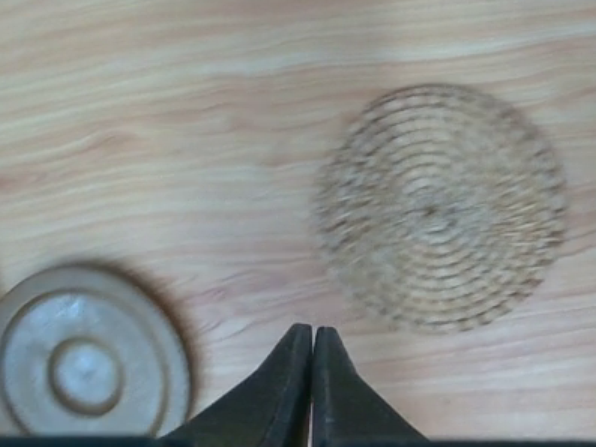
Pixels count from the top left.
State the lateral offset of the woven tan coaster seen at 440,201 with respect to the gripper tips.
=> The left/right gap between the gripper fingers and the woven tan coaster seen at 440,201 measures 5.0 centimetres right.
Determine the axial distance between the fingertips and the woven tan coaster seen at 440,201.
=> Along where the gripper points, the separation between its tips and the woven tan coaster seen at 440,201 is 10.1 centimetres.
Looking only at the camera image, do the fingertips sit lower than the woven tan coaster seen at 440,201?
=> Yes.
